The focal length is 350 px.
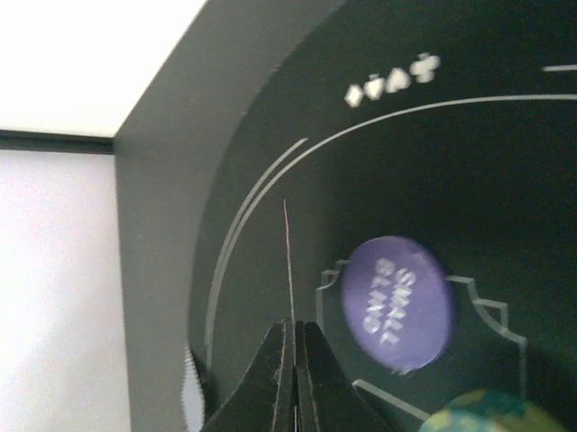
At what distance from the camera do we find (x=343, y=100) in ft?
0.488

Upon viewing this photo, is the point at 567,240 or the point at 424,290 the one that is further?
the point at 424,290

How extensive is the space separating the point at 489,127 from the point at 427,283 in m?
0.051

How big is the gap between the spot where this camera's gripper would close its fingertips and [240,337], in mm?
158

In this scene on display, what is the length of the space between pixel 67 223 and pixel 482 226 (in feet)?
2.373

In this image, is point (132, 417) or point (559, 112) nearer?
point (559, 112)

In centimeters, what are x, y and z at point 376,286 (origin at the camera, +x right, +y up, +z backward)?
(3.5, -2.7, -13.4)

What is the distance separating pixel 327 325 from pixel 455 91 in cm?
11.0

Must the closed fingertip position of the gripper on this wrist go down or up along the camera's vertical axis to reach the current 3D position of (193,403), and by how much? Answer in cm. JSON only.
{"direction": "down", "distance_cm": 13.1}

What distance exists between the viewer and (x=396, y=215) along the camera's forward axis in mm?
129

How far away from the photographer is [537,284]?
0.092 meters

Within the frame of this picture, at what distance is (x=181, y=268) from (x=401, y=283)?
26.2 cm

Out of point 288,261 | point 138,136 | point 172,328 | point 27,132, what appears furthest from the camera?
point 27,132

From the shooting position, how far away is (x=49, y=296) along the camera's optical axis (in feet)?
2.094

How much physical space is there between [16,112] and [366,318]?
59.6 centimetres

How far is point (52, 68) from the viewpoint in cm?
38.1

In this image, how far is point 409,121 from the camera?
123mm

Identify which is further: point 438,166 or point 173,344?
point 173,344

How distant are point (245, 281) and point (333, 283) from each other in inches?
3.41

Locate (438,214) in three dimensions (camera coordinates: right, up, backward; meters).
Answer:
(0.050, 0.001, -0.115)

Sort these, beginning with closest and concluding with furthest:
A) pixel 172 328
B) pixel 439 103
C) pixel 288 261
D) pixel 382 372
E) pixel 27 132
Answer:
pixel 439 103
pixel 382 372
pixel 288 261
pixel 172 328
pixel 27 132

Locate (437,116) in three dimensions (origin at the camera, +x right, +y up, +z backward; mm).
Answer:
(50, 33, -114)

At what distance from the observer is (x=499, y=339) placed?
0.101 metres

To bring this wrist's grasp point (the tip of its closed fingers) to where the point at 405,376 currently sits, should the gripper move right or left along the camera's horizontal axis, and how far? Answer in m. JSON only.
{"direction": "right", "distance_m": 0.042}

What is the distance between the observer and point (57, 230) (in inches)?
25.49

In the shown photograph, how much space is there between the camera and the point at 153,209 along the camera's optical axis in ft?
1.391

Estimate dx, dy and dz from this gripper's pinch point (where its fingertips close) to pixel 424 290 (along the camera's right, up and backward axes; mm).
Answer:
(43, 9, -21)
